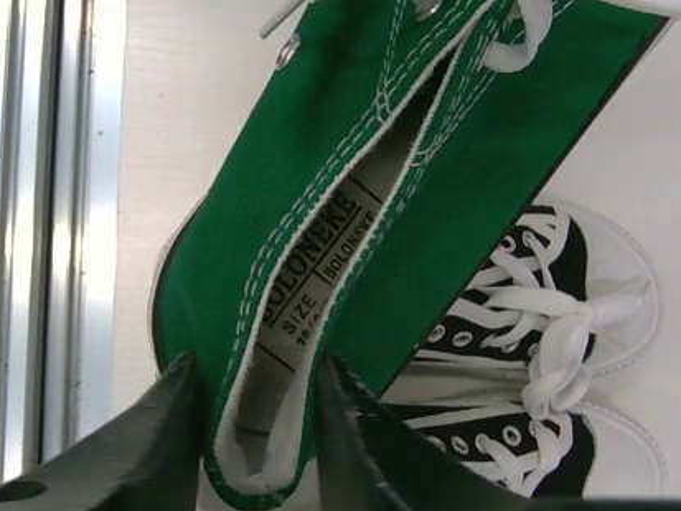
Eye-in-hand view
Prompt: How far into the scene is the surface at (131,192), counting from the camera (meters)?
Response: 0.327 meters from the camera.

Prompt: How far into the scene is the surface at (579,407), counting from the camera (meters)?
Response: Depth: 0.315 meters.

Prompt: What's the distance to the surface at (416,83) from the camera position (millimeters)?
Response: 120 millimeters or so.

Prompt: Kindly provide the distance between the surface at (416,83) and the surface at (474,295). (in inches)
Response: 6.8 inches

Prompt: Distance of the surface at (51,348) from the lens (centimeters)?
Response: That's 31.3 centimeters.

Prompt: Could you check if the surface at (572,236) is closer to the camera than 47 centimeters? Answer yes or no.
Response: Yes.

